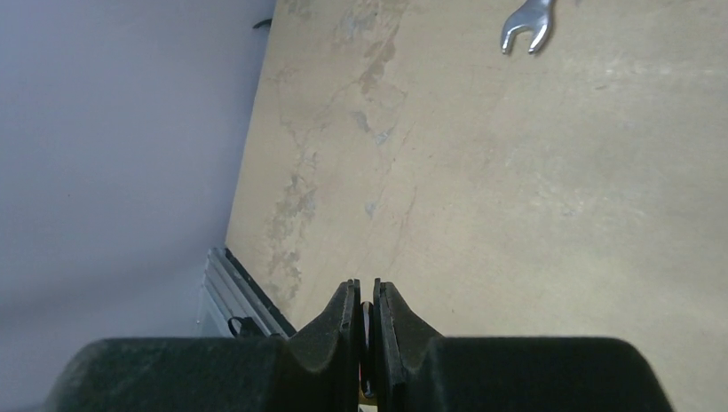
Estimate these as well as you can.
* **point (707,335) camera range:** 18 centimeters
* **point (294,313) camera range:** 47 centimeters
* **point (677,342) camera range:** 19 centimeters
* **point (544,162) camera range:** 25 centimeters
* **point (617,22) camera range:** 22 centimeters
